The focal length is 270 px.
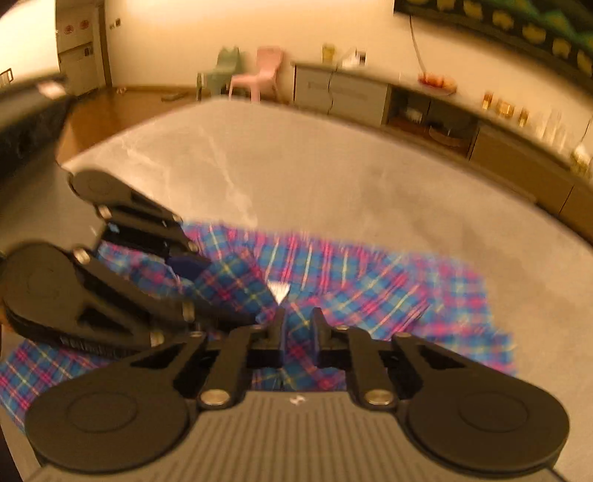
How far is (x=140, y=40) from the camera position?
246.7 cm

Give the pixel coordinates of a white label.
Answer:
[278, 289]

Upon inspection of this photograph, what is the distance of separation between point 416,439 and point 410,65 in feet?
5.901

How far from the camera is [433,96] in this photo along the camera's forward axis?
105.9 cm

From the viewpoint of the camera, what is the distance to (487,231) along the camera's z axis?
0.938 ft

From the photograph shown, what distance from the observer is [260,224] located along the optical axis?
0.900ft

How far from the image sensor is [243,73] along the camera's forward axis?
2.035 m

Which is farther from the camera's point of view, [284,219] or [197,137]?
[197,137]

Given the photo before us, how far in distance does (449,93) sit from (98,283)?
5.247 feet

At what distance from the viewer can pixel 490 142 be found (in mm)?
965

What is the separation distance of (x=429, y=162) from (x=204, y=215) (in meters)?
0.353

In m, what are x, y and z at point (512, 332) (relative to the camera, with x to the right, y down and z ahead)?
(0.196, 0.073, 0.189)

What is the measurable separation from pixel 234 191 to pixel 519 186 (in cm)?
131.5

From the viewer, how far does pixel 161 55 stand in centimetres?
244.2

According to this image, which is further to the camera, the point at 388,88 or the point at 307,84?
the point at 307,84

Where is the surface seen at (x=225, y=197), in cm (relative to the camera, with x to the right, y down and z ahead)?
(-8.2, -6.4, 30.7)

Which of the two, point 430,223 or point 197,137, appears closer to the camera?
point 430,223

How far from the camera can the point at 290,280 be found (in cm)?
21.9
